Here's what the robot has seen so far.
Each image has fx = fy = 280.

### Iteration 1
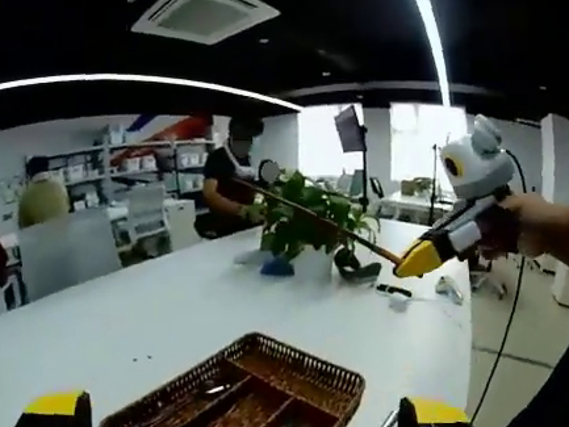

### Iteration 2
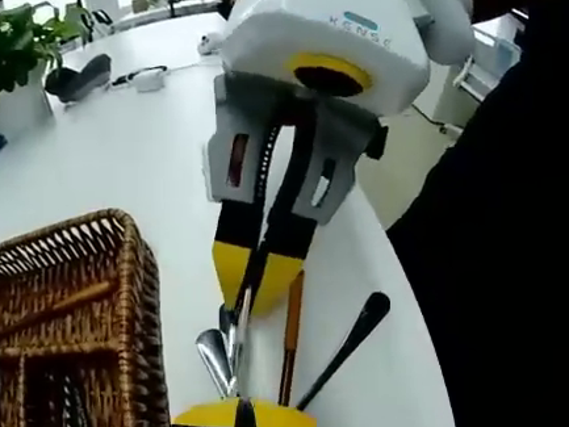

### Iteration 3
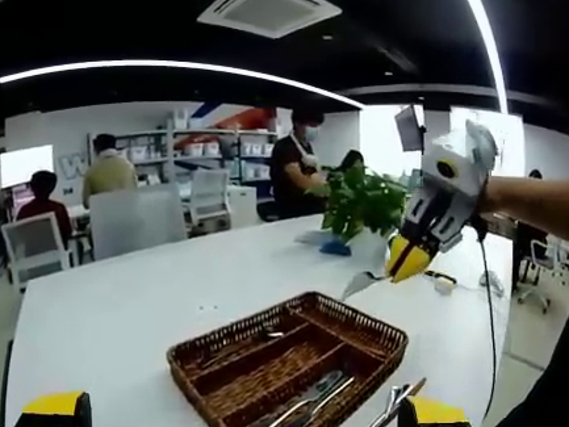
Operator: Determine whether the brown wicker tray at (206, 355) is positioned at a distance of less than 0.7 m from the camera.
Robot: yes
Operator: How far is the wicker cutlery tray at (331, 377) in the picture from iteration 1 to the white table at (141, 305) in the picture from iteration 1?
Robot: Straight line: 0.575 m.
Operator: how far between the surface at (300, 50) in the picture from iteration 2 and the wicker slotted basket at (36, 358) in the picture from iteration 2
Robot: 0.206 m or so.
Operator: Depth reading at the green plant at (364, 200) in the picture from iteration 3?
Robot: Maybe 0.849 m.
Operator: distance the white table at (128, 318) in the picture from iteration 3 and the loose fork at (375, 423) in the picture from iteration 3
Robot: Estimated: 0.554 m.
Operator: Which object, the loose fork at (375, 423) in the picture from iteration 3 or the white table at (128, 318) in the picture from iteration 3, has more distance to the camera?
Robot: It would be the white table.
